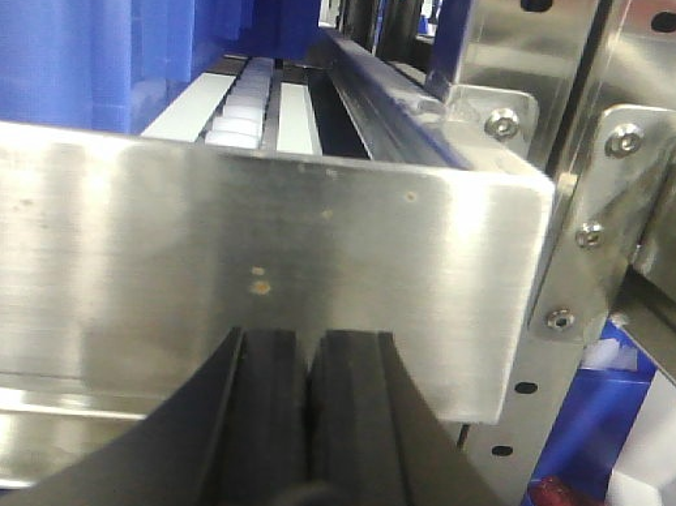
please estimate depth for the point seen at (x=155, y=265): About 15.6 cm.
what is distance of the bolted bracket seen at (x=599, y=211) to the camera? Roughly 30.4 cm.
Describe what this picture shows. A close view of a shiny metal frame with bolted plates on the right, blue objects in the background, and dark gripper fingers at the bottom.
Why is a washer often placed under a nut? It spreads the clamping load and protects the surface underneath.
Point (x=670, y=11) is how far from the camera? Roughly 25.9 cm.
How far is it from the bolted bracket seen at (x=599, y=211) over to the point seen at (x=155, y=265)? That's roughly 22.2 cm.
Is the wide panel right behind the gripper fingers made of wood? No, it's shiny metal.
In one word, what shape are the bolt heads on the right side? Round
